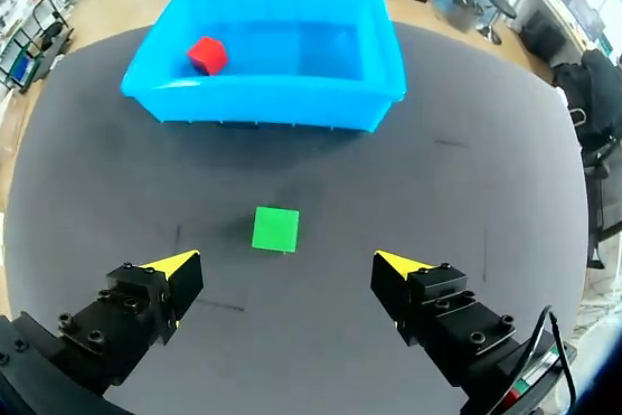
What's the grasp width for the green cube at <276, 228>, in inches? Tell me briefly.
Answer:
The green cube at <276, 228> has a width of 1.2 inches.
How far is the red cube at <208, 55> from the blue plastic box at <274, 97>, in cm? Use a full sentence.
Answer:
A straight line from the red cube at <208, 55> to the blue plastic box at <274, 97> would be 10.3 centimetres long.
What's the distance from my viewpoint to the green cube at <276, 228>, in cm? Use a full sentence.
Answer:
The distance between the lens and the green cube at <276, 228> is 16.2 centimetres.
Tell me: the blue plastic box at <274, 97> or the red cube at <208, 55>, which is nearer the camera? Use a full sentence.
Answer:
The blue plastic box at <274, 97> and the red cube at <208, 55> differ in depth, and the closer of them is the blue plastic box.
